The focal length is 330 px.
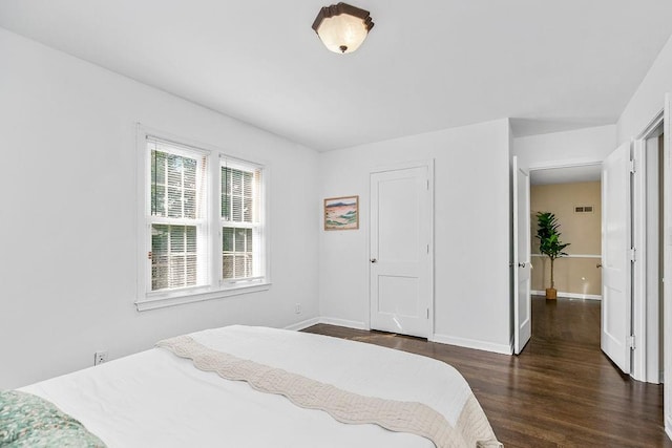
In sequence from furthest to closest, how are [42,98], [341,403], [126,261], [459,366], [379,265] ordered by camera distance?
[379,265] > [459,366] > [126,261] > [42,98] > [341,403]

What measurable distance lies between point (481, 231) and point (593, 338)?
2.01 meters

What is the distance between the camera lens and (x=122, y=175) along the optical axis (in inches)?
105

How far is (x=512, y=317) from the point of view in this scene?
145 inches

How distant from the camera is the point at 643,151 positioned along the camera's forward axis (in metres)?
2.83

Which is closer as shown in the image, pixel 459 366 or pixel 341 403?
pixel 341 403

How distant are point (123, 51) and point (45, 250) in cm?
147

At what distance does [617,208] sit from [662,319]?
1044mm

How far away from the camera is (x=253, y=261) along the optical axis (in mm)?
3941

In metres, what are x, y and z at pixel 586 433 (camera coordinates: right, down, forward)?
(1.55, 1.30, 2.05)

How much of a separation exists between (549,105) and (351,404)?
3.43 metres

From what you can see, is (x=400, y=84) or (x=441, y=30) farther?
(x=400, y=84)

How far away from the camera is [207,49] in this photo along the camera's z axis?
2301 mm

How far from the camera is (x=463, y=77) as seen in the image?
2.70 meters

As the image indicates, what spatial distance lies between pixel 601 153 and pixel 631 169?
1050mm

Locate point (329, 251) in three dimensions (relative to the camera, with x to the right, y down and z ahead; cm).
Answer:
(-10, 40, 483)

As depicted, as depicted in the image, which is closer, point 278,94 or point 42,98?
point 42,98

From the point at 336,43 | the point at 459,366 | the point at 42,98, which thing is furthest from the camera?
the point at 459,366

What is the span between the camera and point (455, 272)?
3.89 m

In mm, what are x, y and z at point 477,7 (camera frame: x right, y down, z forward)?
(803, -1230, 1883)

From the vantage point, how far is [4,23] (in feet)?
6.74

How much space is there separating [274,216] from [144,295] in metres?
1.75

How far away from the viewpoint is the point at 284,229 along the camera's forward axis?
14.1 feet
